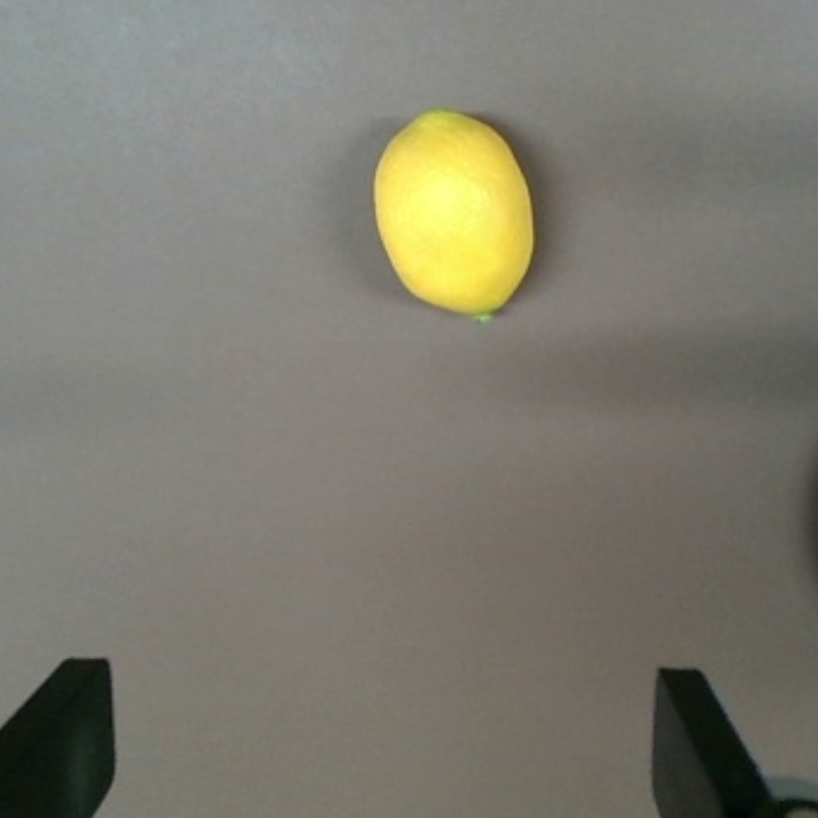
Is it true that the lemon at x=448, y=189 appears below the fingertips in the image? no
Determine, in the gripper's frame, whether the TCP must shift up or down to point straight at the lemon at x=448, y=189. up
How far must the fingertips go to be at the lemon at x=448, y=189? about 24.1 cm
